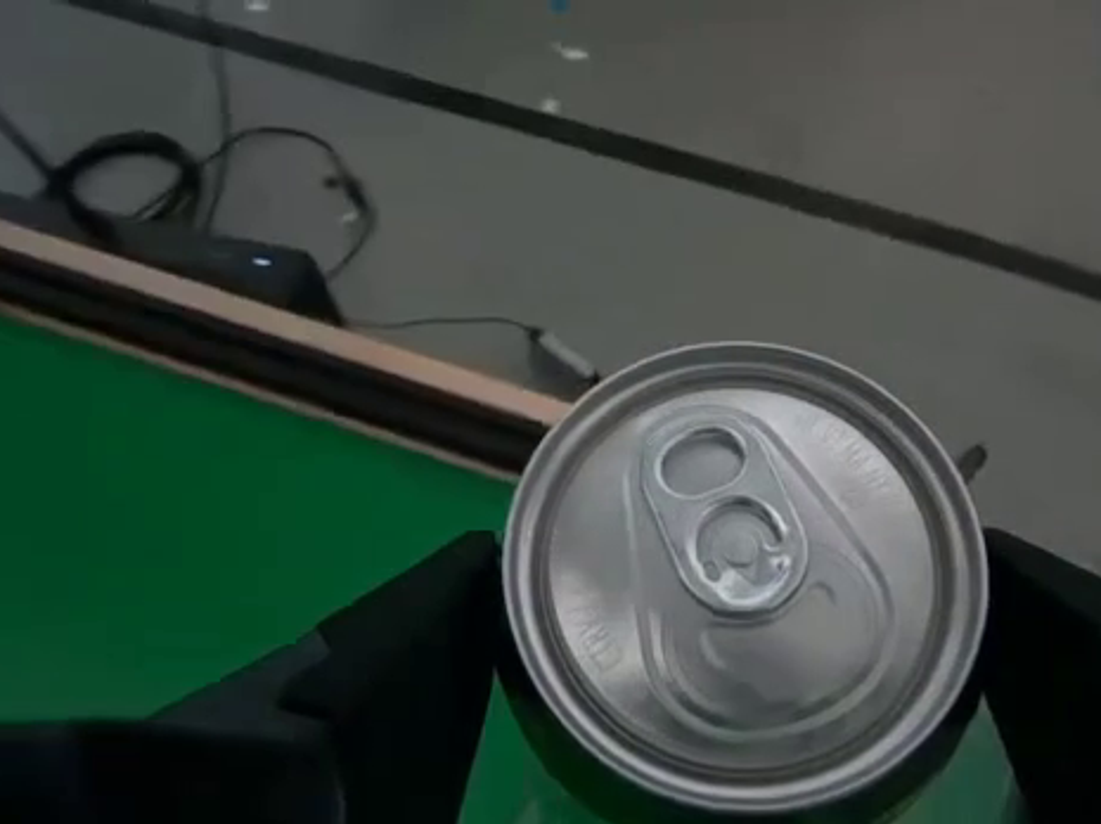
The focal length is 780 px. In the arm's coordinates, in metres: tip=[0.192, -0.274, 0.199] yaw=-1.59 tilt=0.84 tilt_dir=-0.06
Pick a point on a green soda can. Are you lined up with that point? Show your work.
Green soda can: at (744, 569)
Going straight down, the gripper lands at: (718, 559)
Error right in the image ≈ -0.001 m
Error up in the image ≈ -0.009 m
Image right, in the arm's axes = (cos(yaw), sin(yaw)) = (cos(-1.59), sin(-1.59)) = (-0.019, -1.000)
Image up, in the arm's axes = (-sin(yaw), cos(yaw)) = (1.000, -0.019)
Move = error right × image right + error up × image up = -0.001 × (-0.019, -1.000) + (-0.009) × (1.000, -0.019) = (-0.009, 0.001) m
Target = tip + move = (0.192, -0.274) + (-0.009, 0.001) = (0.183, -0.273) m
Length of the move = √((-0.009)² + 0.001²) = 0.009 m
Lined up (within 0.02 m)? 0.009 < 0.02, so yes
